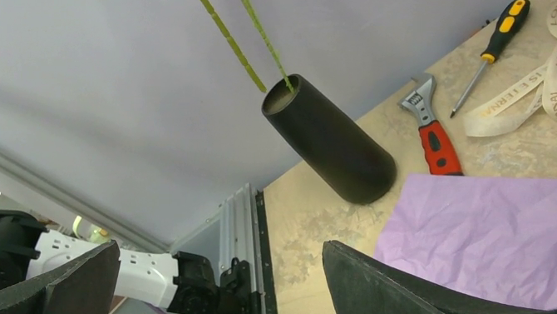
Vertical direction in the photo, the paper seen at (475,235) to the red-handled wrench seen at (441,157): up.
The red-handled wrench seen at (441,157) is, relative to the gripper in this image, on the right.
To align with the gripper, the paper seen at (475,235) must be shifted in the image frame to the left.
